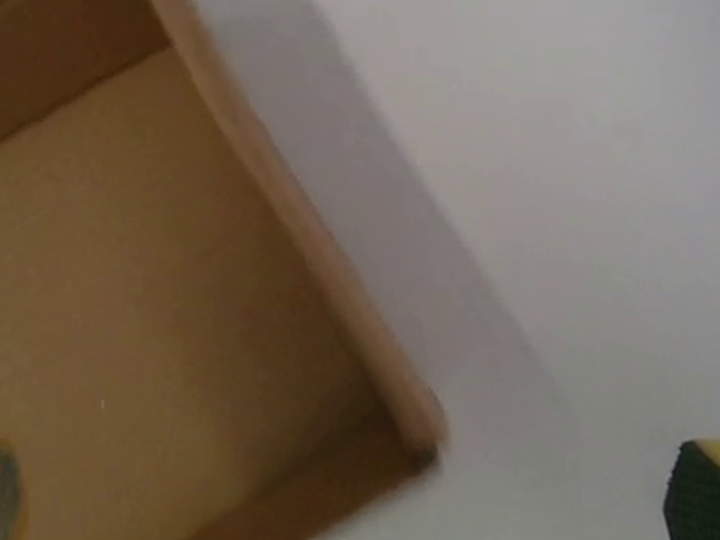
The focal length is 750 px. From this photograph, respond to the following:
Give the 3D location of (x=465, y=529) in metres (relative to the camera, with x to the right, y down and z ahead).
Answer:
(0.023, 0.057, 0.171)

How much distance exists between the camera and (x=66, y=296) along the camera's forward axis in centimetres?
16.5

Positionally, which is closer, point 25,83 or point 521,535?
point 25,83

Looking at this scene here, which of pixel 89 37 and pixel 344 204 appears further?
pixel 344 204

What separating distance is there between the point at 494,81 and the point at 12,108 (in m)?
0.107

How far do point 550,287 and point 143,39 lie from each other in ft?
0.349

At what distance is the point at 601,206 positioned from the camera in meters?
0.175

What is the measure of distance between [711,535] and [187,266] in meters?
0.115

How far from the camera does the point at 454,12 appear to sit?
0.567ft

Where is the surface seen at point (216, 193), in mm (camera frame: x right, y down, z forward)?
(-32, -17, 167)

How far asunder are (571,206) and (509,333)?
0.033 m

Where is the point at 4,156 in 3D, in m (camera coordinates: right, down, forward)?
(-0.080, -0.025, 0.164)

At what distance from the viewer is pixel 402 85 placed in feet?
0.564

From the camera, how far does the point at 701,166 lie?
0.176 meters

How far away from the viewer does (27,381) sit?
0.164 m

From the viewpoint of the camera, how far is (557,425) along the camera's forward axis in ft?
0.568

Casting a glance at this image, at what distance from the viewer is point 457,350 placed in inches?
6.76

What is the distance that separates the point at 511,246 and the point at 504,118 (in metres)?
0.030

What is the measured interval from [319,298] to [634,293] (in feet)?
0.237

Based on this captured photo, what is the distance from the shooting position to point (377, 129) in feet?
0.562

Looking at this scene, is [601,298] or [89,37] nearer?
[89,37]
